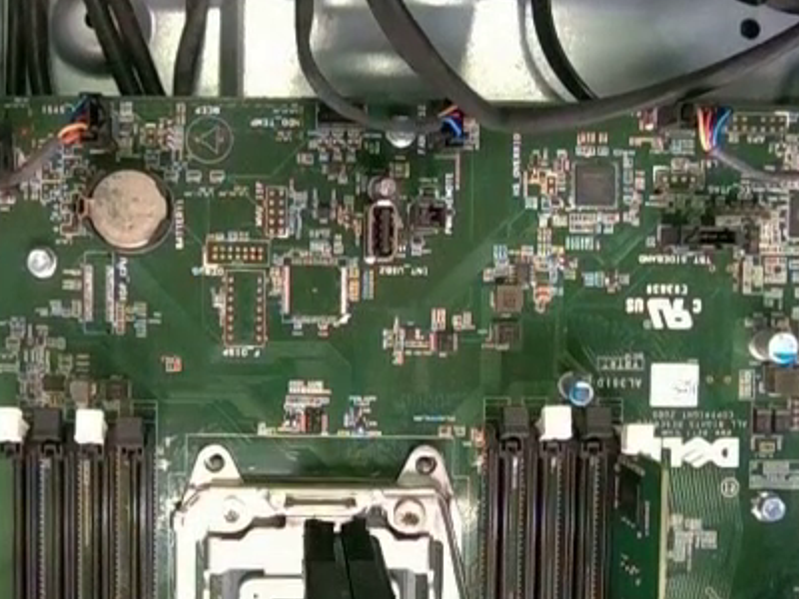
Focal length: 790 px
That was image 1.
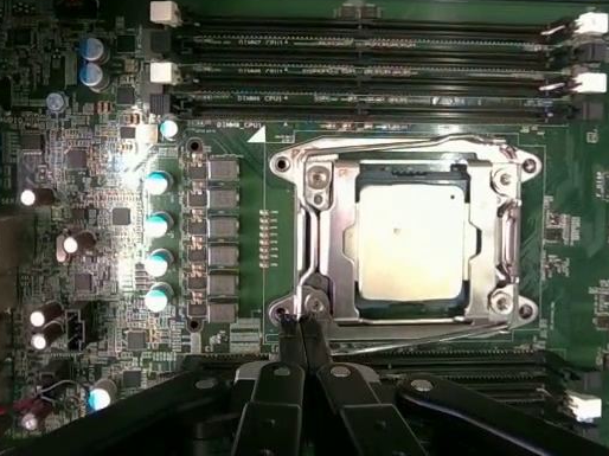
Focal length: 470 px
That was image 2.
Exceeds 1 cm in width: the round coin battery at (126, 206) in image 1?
Yep
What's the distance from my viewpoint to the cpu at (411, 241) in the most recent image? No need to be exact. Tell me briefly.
Close to 17 cm.
